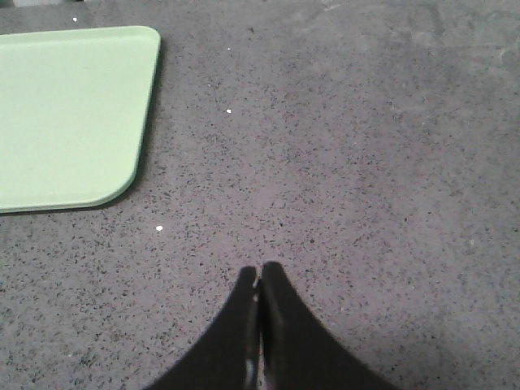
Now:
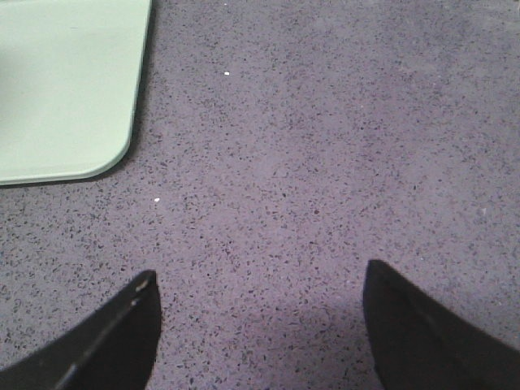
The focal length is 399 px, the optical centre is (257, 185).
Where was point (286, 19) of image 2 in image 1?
[285, 63]
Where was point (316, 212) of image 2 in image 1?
[312, 241]
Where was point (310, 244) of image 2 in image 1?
[306, 272]
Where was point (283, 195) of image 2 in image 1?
[281, 224]
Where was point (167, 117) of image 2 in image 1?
[172, 150]
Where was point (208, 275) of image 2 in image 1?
[207, 301]
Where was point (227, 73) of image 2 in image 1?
[229, 111]
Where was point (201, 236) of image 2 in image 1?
[201, 263]
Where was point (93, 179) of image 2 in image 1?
[99, 208]
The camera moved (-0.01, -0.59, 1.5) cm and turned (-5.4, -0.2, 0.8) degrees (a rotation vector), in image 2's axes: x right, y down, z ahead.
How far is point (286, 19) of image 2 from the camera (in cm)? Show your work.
Match in image 1: (285, 63)
Lens distortion: small
Corrected for the turn = (285, 63) rotated by (5.4, 0.2, -0.8) degrees = (285, 20)
Shift in x = 285 - 286 = -1 px, too small to triangulate
Depth by eye: about 41.1 cm
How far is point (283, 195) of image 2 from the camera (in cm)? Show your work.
Match in image 1: (281, 224)
Lens distortion: small
Corrected for the turn = (281, 224) rotated by (5.4, 0.2, -0.8) degrees = (283, 186)
Shift in y = 186 - 195 = -9 px, too small to triangulate
Depth by eye: about 29.2 cm
